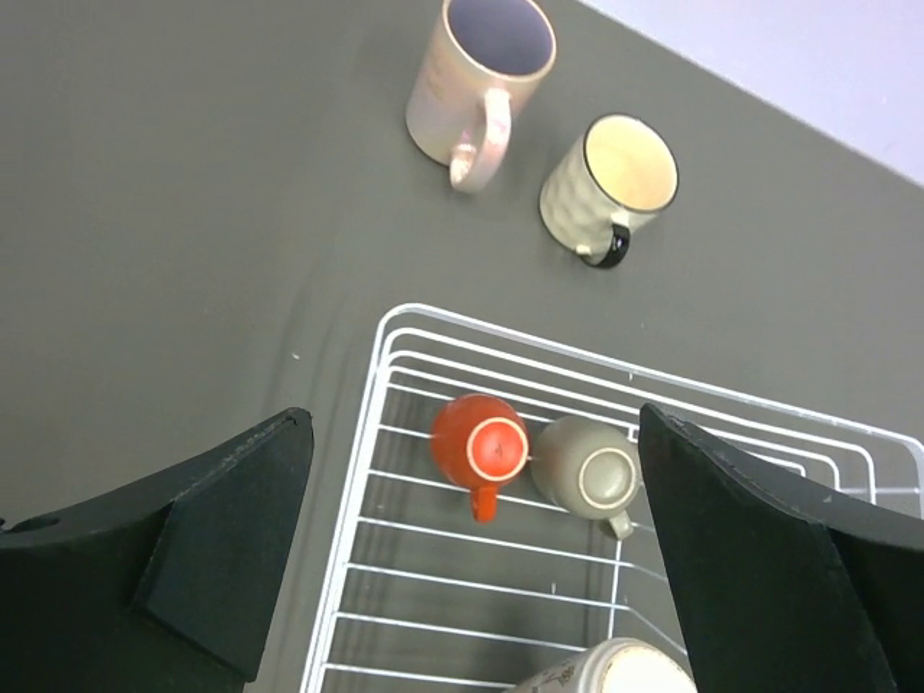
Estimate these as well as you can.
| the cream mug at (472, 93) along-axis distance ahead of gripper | 31.1 cm. |
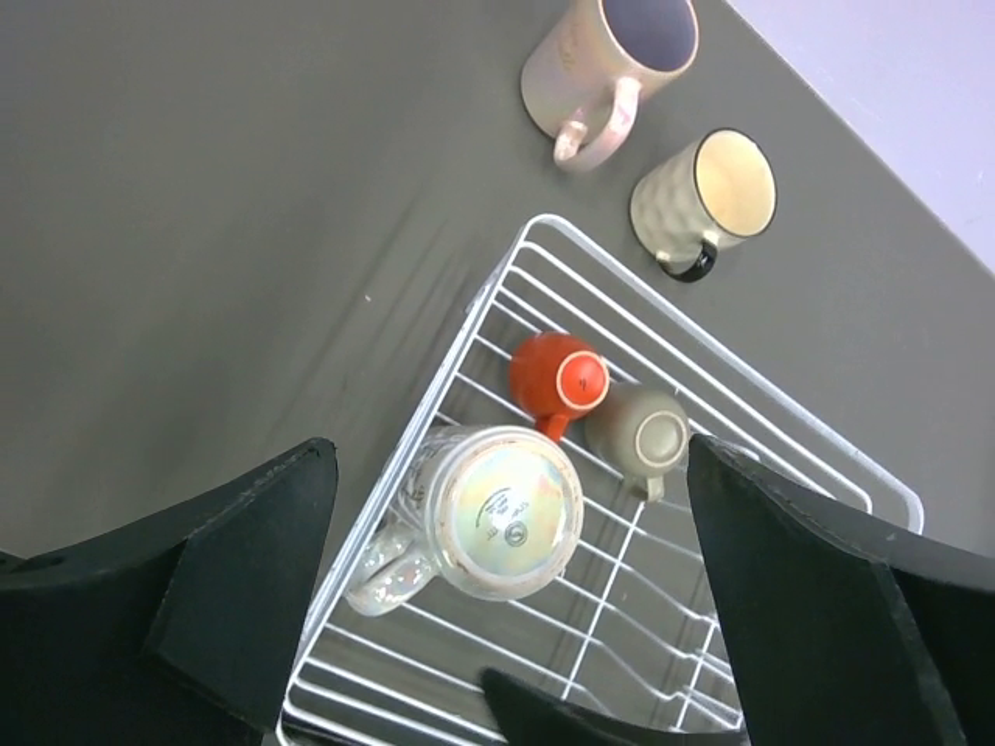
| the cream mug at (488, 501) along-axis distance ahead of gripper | 6.1 cm. |
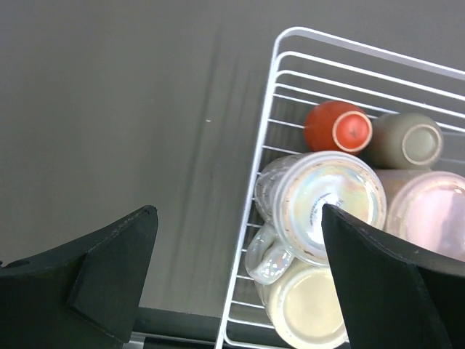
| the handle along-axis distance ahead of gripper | 1.2 cm. |
